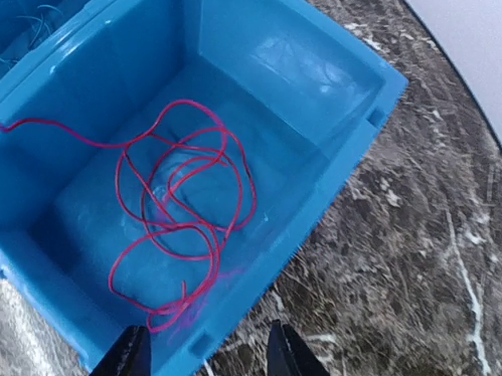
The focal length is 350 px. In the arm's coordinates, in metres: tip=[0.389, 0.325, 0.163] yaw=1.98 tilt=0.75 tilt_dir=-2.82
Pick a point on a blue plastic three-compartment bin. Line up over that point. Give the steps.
Blue plastic three-compartment bin: at (169, 19)
Where the gripper would land: (201, 323)
Offset right in the image ≈ -0.020 m
Offset up in the image ≈ 0.174 m
Image right, in the arm's axes = (cos(yaw), sin(yaw)) = (cos(1.98), sin(1.98)) = (-0.398, 0.917)
Image up, in the arm's axes = (-sin(yaw), cos(yaw)) = (-0.917, -0.398)
Move = offset right * image right + offset up * image up = -0.020 * (-0.398, 0.917) + 0.174 * (-0.917, -0.398) = (-0.152, -0.088) m
Goal = tip + move = (0.389, 0.325) + (-0.152, -0.088) = (0.237, 0.237) m
Length of the move = sqrt((-0.152)^2 + (-0.088)^2) = 0.176 m
Already lined up (within 0.02 m)? 0.176 >= 0.02, so no
